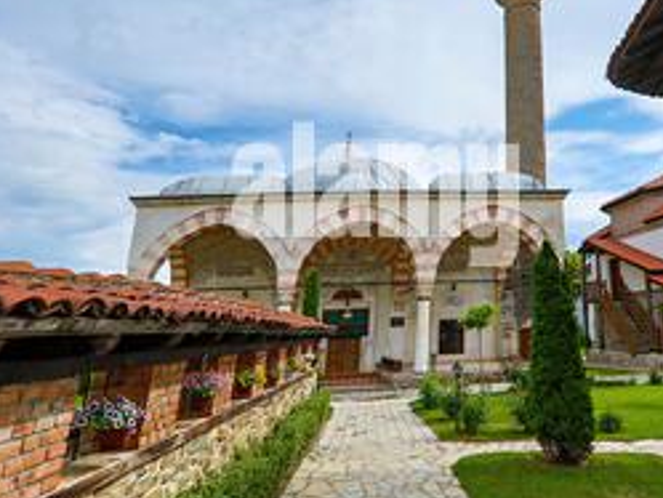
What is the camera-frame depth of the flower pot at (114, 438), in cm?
349.2
